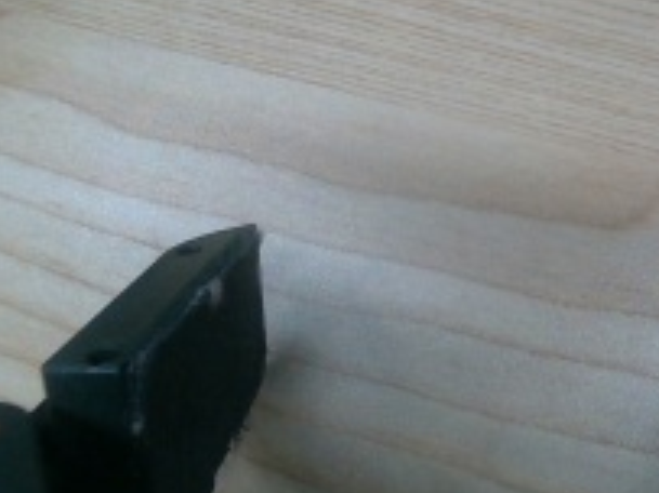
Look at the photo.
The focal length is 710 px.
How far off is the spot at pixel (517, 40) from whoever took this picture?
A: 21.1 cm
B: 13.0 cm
B
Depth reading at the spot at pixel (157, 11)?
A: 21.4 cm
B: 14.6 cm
B
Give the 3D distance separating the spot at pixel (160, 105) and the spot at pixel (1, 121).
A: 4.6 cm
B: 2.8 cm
B
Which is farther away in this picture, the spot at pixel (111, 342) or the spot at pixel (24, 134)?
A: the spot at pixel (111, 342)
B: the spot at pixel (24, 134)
B
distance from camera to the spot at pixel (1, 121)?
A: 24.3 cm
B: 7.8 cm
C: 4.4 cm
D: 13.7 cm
D
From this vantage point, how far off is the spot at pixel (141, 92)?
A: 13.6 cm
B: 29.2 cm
A
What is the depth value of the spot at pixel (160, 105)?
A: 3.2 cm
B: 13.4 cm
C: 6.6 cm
B
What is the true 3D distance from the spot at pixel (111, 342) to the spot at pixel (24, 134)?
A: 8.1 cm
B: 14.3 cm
A
